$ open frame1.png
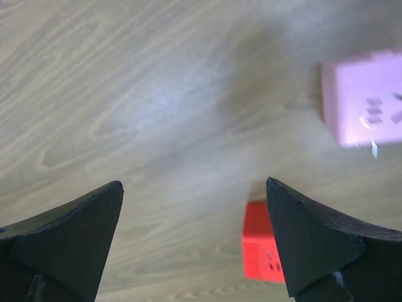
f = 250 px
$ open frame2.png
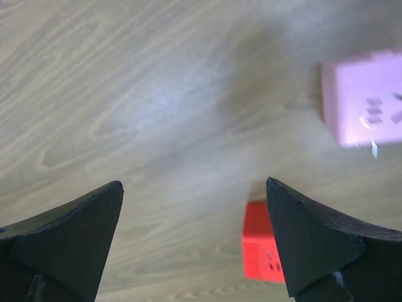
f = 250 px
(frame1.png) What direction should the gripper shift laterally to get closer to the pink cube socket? right
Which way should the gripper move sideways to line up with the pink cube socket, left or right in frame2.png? right
